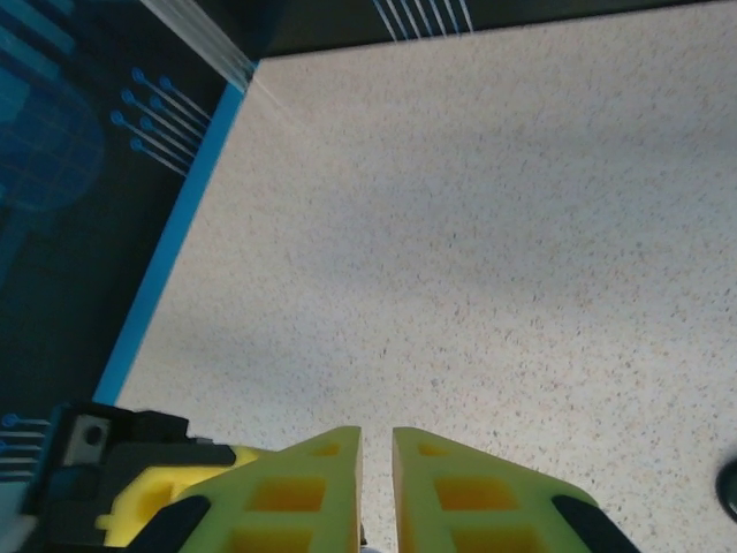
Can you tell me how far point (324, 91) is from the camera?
0.653m

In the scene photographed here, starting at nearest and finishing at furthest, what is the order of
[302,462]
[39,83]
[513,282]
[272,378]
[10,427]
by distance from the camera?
[302,462] → [513,282] → [272,378] → [39,83] → [10,427]

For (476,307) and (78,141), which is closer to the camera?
(476,307)

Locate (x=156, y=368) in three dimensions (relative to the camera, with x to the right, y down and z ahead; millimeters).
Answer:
(-303, 123, 634)

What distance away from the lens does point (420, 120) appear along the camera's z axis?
549mm

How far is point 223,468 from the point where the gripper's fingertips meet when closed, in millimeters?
51

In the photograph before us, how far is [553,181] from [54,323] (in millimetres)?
678

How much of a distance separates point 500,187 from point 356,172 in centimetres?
18.9

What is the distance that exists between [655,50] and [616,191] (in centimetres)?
15.6

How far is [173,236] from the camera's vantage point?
2.387ft

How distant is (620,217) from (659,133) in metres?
0.089

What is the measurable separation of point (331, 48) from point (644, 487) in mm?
667

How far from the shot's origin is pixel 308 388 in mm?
502

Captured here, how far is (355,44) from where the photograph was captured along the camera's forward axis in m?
0.652

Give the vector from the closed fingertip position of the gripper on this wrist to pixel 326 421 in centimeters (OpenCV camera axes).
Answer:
(-4.8, 11.4, 38.5)

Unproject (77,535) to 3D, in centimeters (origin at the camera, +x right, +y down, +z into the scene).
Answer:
(-8.1, 7.1, 12.4)

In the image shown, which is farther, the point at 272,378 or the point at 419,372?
the point at 272,378

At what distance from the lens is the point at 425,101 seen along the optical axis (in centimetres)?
55.6

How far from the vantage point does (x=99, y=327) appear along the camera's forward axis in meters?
0.689

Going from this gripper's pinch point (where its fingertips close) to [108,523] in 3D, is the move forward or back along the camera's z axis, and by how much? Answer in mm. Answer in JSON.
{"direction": "forward", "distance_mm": 26}

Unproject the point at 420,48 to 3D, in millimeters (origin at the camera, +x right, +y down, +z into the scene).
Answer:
(67, -305, 589)

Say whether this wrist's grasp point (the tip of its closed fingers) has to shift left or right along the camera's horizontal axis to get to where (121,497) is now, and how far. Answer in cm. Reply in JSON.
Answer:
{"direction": "left", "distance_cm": 6.9}

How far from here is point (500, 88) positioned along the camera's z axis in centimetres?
51.0

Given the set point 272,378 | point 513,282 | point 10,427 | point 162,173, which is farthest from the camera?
point 162,173

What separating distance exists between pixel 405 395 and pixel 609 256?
22.8cm

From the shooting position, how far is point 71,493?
0.428 feet
